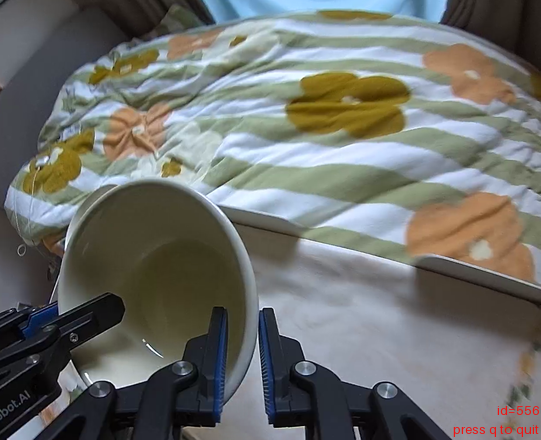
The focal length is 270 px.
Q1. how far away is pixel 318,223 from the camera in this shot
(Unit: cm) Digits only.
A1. 44.0

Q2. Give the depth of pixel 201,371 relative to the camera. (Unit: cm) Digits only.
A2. 6.8

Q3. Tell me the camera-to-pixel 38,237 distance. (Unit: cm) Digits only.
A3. 57.3

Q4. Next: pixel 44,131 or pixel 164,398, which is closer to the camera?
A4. pixel 164,398

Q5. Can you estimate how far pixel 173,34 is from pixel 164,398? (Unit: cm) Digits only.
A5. 138.0

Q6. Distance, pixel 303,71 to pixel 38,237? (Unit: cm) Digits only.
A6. 88.9

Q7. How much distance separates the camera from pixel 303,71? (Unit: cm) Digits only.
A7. 62.7

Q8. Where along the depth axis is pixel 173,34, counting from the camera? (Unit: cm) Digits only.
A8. 98.2

